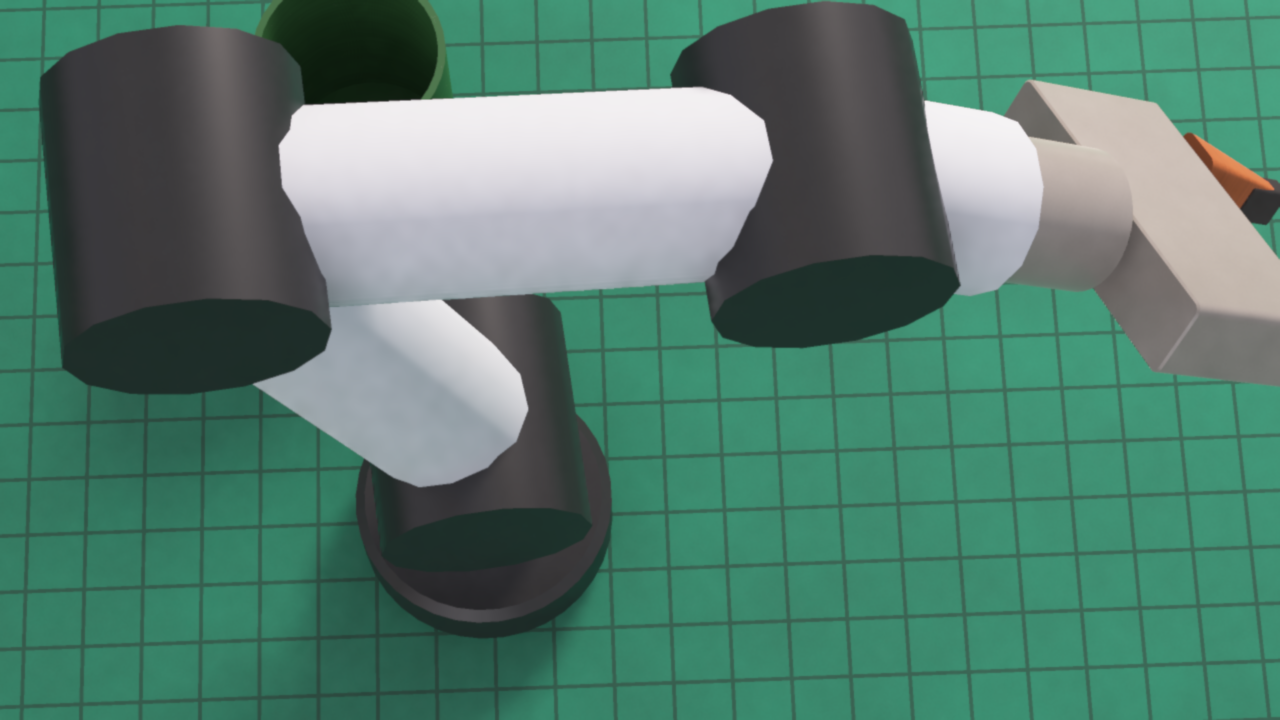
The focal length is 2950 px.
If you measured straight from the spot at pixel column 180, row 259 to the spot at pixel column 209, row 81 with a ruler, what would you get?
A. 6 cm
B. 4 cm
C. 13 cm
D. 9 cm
A. 6 cm
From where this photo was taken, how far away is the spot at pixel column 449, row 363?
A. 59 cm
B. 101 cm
B. 101 cm
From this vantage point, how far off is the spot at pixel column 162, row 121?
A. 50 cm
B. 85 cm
B. 85 cm
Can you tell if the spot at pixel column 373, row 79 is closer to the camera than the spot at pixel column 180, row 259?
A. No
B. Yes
A. No
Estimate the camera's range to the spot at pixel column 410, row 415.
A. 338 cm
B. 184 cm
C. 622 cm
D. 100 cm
D. 100 cm
